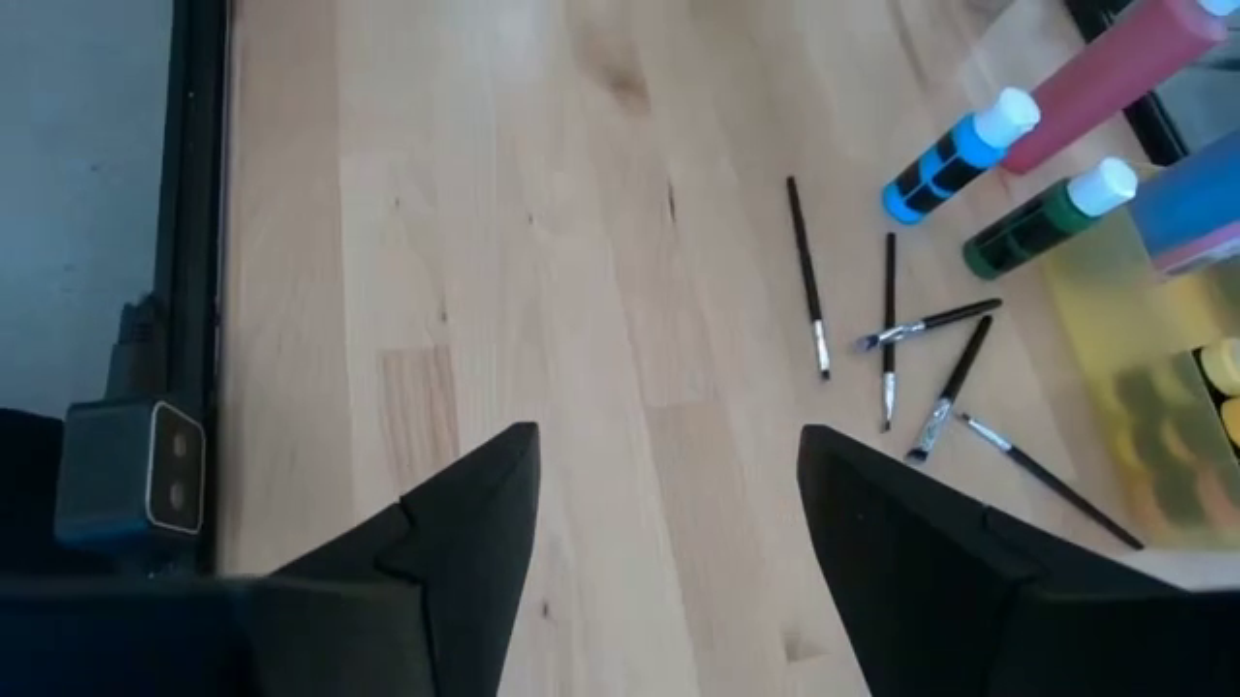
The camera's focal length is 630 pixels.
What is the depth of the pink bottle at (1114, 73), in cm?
42.0
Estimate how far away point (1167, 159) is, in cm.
54.7
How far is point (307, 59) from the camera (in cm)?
34.3
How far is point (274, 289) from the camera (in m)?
0.293
